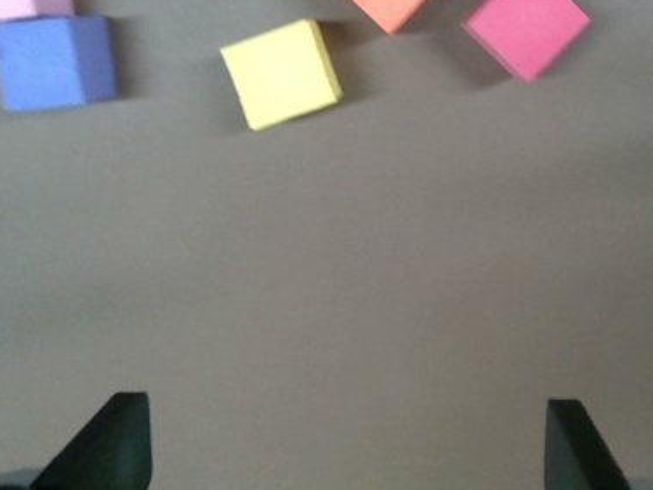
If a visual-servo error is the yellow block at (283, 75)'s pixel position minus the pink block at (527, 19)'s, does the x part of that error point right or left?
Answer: left
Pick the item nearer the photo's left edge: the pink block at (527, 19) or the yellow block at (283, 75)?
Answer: the yellow block
